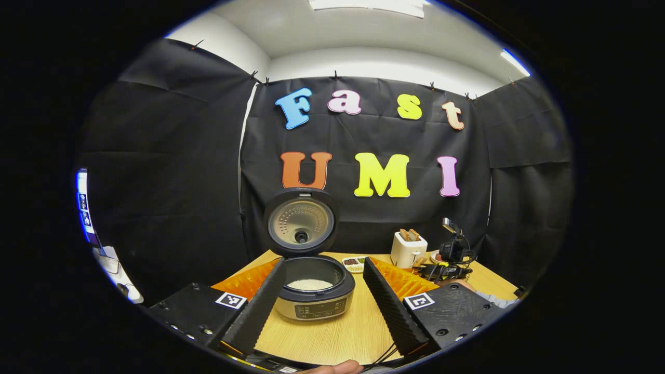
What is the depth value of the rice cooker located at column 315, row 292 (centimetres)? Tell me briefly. I'd estimate 29.8 cm.
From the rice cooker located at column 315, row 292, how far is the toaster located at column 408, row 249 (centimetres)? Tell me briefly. Looks like 42.0 cm.
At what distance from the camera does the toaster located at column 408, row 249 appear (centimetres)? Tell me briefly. About 55.3 cm from the camera.
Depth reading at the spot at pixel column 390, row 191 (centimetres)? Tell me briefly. 88.5 cm.
